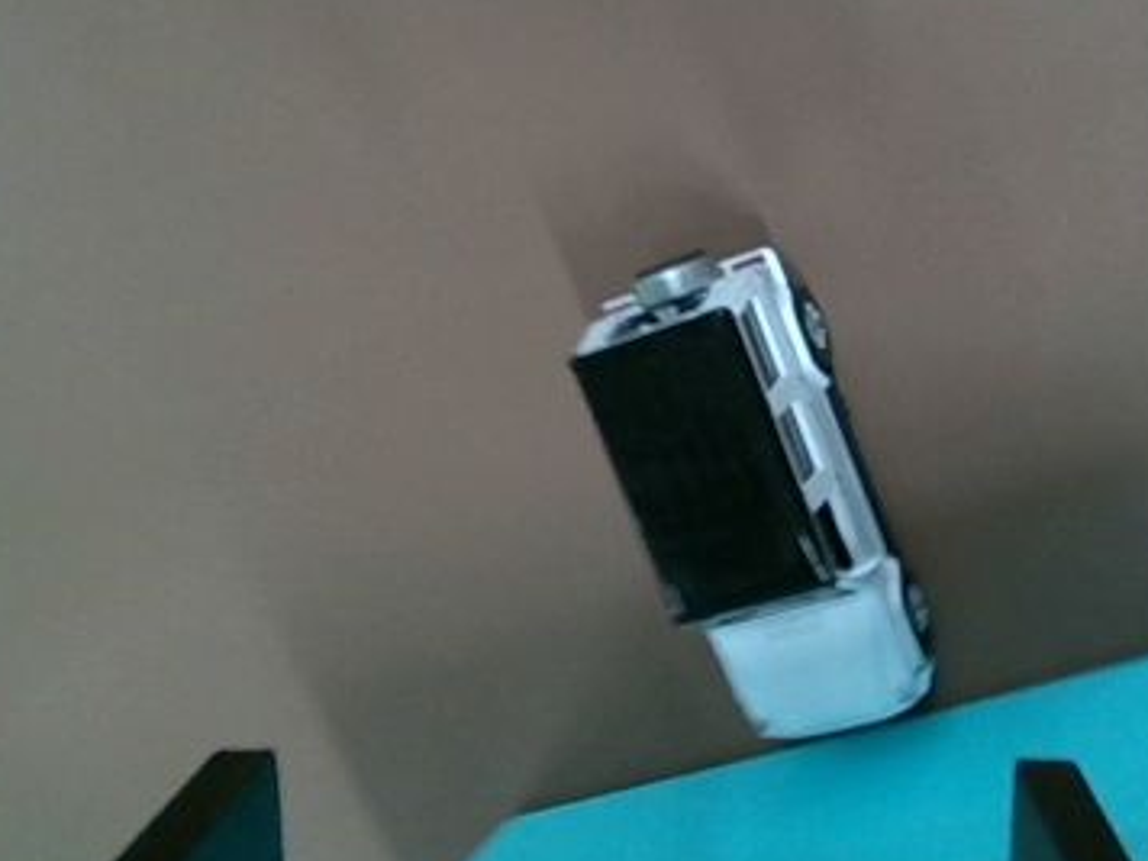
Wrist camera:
The real width of the car is roughly 5.3 cm.
The overall length of the car works out to 11.5 cm.
Relative to the camera, the car sits at a depth of 26.1 cm.
